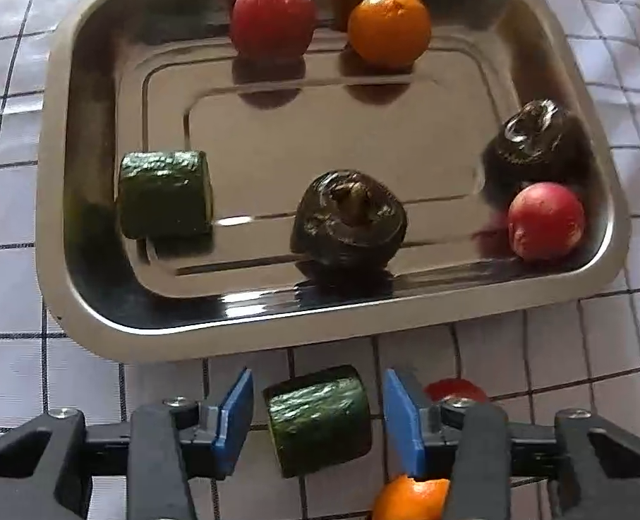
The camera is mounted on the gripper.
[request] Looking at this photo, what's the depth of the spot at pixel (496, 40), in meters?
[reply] 0.266 m
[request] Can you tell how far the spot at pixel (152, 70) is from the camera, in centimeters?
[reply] 24.1 cm
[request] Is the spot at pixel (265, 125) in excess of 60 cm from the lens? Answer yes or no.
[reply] No
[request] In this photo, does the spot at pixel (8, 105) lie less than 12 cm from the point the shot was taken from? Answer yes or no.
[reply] No
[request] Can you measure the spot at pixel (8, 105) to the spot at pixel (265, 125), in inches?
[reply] 5.5 in
